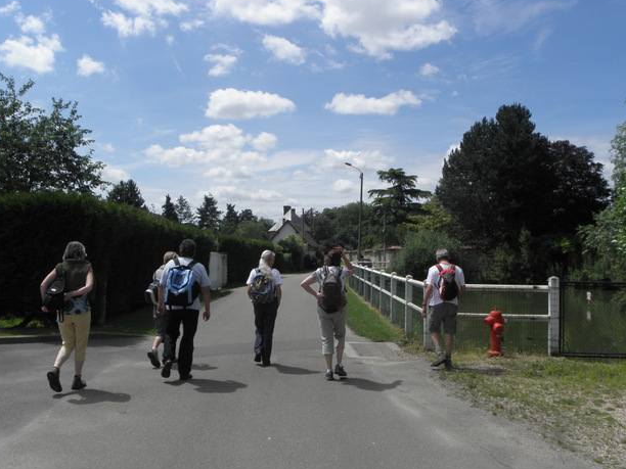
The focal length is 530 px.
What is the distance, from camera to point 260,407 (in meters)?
5.58

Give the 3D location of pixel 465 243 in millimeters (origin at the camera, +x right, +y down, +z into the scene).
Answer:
(12897, 782, 44877)

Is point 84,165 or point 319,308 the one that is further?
point 84,165

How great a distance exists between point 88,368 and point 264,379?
2.61 metres

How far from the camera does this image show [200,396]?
600 cm

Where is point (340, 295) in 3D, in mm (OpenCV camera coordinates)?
(345, 781, 6766)

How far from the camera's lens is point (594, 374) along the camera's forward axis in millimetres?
7044

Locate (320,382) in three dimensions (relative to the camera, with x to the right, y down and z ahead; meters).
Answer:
(0.10, 1.88, 6.74)

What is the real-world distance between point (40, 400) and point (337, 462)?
3.61 metres

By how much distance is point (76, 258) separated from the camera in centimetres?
634

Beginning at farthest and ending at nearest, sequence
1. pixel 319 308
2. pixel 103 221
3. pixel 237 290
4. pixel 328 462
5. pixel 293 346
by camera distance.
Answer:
pixel 237 290 > pixel 103 221 > pixel 293 346 > pixel 319 308 > pixel 328 462

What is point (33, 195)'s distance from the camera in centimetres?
1092

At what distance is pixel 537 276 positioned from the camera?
133ft

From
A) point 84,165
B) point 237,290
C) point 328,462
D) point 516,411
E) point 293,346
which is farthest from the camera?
point 237,290

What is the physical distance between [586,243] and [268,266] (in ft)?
64.0

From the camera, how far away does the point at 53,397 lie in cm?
591

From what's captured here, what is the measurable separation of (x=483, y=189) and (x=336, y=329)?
38.6 m

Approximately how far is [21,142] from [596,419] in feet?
59.8

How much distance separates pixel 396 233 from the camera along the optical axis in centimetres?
6579

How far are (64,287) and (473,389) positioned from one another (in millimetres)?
4949

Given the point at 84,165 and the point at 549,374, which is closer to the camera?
the point at 549,374

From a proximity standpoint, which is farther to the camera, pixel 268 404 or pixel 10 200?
pixel 10 200

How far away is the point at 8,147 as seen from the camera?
57.6 feet
